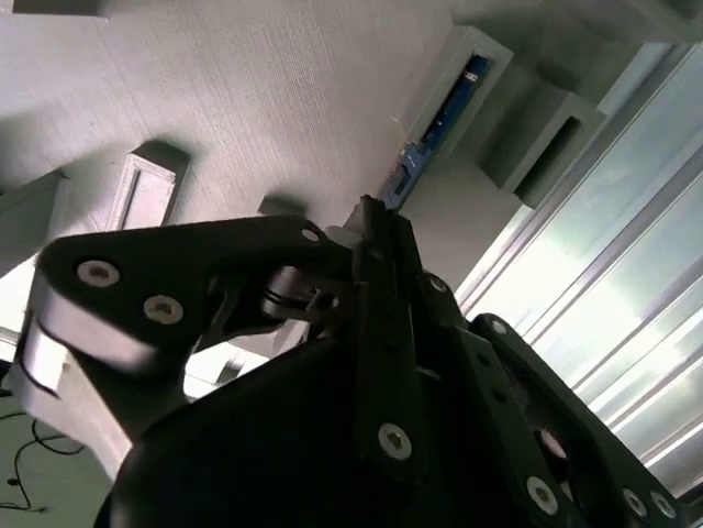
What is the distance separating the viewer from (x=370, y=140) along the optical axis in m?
0.156

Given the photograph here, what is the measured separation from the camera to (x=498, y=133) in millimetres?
155

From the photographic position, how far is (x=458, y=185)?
165mm

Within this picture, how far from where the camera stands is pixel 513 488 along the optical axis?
6.6cm

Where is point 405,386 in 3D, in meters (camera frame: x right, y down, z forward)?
(0.010, 0.023, 0.078)

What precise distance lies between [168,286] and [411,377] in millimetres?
48

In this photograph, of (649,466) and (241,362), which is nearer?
(241,362)

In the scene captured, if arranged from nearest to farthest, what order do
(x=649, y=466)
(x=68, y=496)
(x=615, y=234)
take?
(x=615, y=234) → (x=649, y=466) → (x=68, y=496)

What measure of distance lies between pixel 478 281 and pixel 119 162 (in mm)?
153

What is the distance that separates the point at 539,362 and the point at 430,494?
0.060 m

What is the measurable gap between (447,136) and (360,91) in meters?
0.036

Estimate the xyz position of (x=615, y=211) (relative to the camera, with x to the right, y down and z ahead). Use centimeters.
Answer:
(10.9, -2.0, 17.7)

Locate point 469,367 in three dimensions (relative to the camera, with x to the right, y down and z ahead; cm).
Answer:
(2.5, 2.2, 9.0)

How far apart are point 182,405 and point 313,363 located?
25mm

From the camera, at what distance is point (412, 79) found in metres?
0.146

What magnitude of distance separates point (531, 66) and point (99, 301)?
14.4cm

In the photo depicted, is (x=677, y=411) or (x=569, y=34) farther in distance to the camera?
(x=677, y=411)

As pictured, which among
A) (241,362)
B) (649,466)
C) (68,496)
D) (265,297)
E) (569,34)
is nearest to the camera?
(265,297)

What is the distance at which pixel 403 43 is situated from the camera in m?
0.140

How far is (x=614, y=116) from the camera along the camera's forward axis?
0.158 meters

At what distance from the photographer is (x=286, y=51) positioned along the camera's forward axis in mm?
141

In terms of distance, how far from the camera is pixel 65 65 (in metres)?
0.143

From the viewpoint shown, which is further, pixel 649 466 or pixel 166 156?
pixel 649 466
